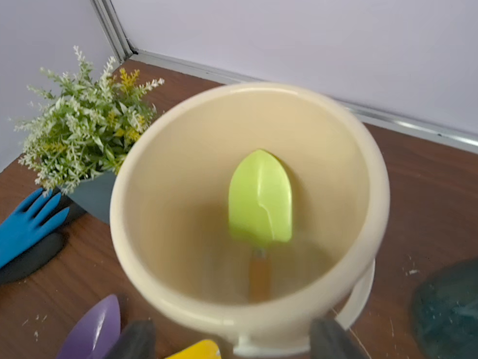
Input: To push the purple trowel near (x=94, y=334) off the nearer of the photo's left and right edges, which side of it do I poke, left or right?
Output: right
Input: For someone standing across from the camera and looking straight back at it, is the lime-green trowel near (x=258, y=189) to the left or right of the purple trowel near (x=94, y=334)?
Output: left
